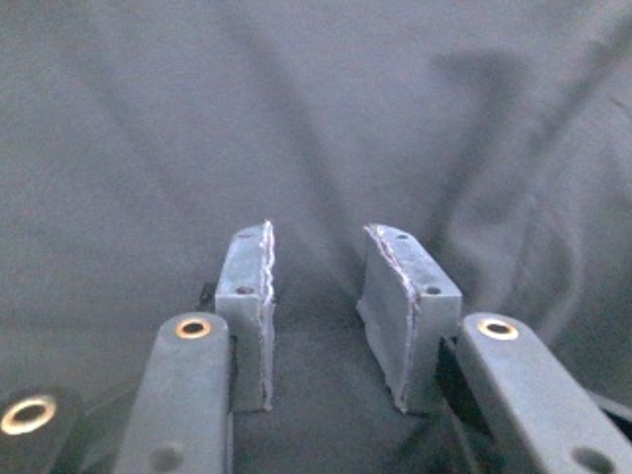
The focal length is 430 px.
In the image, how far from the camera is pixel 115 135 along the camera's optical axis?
139 mm

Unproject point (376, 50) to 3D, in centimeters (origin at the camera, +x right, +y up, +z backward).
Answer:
(2.4, 7.6, -17.6)

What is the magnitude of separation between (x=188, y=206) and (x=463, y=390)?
0.099m

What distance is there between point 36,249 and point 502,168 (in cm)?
16.4

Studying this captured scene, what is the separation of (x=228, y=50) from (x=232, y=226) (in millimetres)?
73

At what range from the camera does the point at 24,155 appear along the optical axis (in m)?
0.143

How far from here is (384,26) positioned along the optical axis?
0.596ft

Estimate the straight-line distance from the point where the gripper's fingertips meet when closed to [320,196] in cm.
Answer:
4.3

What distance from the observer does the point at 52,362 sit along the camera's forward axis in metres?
0.107

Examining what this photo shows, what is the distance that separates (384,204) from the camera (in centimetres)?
15.9

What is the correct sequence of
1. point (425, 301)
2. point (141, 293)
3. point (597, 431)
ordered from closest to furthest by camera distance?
point (597, 431), point (425, 301), point (141, 293)

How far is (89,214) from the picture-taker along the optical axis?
12.6 centimetres

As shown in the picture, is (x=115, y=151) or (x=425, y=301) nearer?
(x=425, y=301)

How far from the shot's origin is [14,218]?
13.3 cm

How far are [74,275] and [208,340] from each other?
0.242 feet

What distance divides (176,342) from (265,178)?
0.091 metres

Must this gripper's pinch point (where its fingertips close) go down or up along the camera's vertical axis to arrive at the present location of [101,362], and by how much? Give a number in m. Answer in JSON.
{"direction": "down", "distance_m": 0.028}

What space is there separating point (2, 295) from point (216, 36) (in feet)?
0.390

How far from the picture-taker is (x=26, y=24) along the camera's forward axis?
154mm

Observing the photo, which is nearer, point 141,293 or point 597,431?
point 597,431

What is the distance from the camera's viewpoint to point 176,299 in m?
0.126

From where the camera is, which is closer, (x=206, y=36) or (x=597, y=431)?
(x=597, y=431)

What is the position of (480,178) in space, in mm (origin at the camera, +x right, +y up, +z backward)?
(62, 22, -168)

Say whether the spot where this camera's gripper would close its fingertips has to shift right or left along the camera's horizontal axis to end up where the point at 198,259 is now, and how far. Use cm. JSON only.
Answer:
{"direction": "left", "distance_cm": 3.7}

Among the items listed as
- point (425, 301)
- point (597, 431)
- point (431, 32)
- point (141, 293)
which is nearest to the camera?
point (597, 431)

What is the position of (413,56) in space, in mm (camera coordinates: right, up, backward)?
(39, 74, -178)

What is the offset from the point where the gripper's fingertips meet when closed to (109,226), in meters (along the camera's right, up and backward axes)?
(-0.062, 0.010, -0.013)
